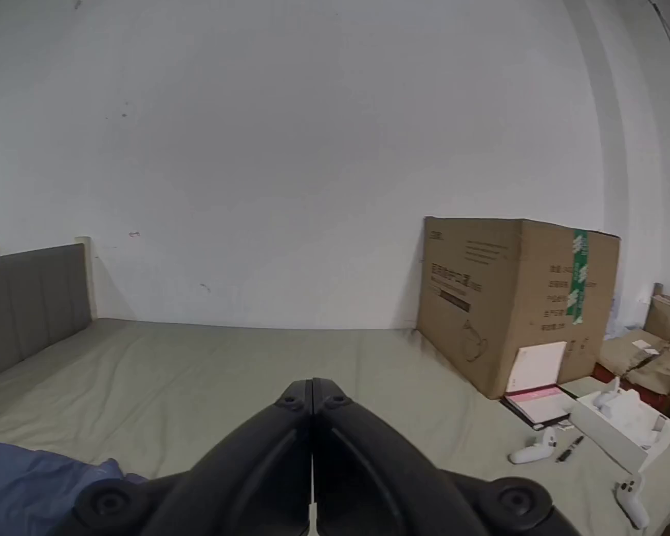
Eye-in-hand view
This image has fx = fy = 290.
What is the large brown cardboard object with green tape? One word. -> Box
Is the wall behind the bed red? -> No, it's white.
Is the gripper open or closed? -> The gripper is closed.
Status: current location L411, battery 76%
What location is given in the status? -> The status gives the location as L411.
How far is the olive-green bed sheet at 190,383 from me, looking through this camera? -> 68.8 centimeters
